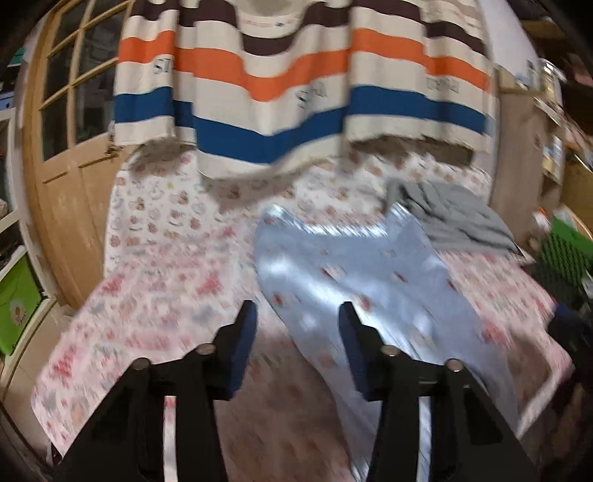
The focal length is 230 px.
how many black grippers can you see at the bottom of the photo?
two grippers
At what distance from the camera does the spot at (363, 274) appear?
27.5 centimetres
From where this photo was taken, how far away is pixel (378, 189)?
53.5 centimetres
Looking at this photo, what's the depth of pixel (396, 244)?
36.8 centimetres
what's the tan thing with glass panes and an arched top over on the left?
it's a wooden door with glass panes.
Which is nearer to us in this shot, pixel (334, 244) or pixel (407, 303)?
pixel (407, 303)
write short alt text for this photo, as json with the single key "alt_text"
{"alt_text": "two black robot grippers in front of a light blue garment spread on a floral-covered surface, with a striped cloth hanging above"}
